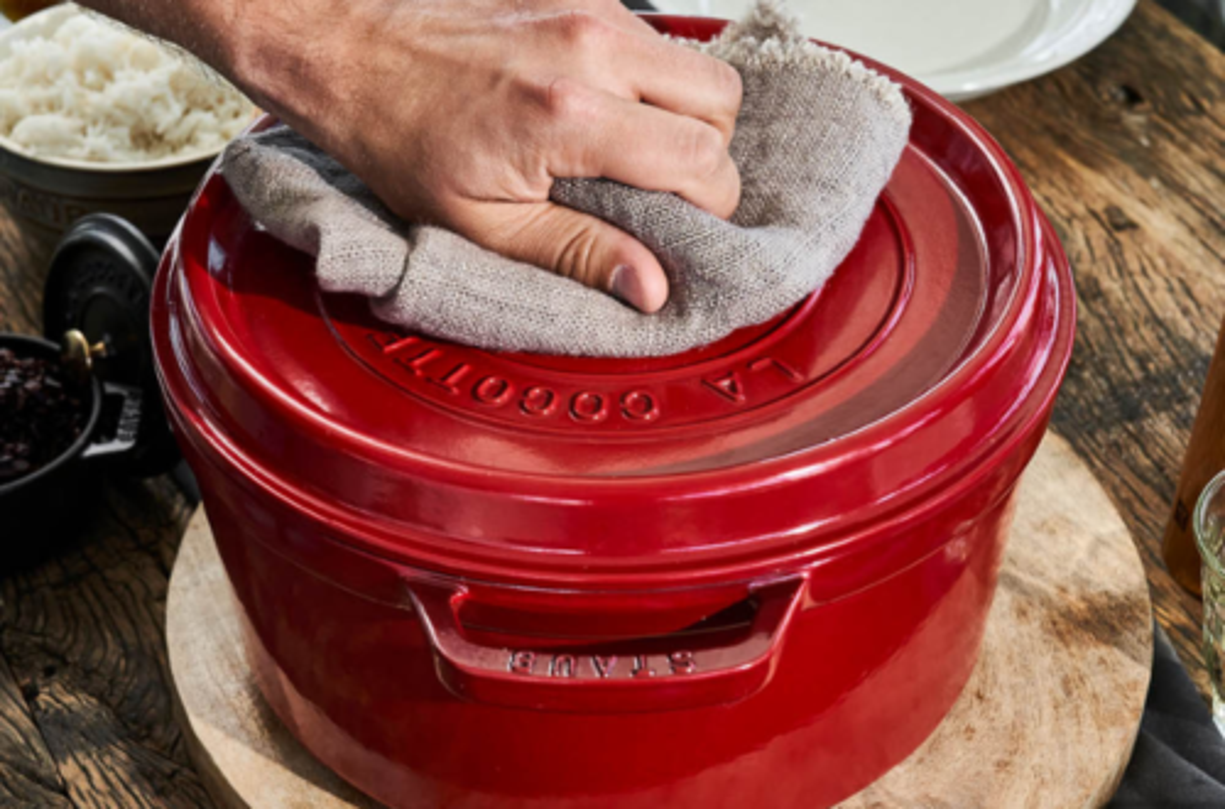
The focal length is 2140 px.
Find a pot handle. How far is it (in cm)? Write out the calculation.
Pixel: (606, 670)
Endpoints: (439, 665), (777, 655)
Size in the image = sqrt((777 - 439)**2 + (665 - 655)**2) = 338 px
True size ~ 9.2 cm
Depth = focal length * true size / size in the image = 2140 * 9.2 / 338 = 58.2 cm
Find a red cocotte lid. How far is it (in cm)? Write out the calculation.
Pixel: (655, 422)
Endpoints: (199, 430), (1066, 356)
Size in the image = sqrt((1066 - 199)**2 + (430 - 356)**2) = 870 px
True size ~ 25.0 cm
Depth = focal length * true size / size in the image = 2140 * 25.0 / 870 = 61.5 cm
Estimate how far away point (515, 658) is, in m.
0.587
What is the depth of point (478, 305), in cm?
61.6
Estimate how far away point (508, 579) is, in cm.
57.9
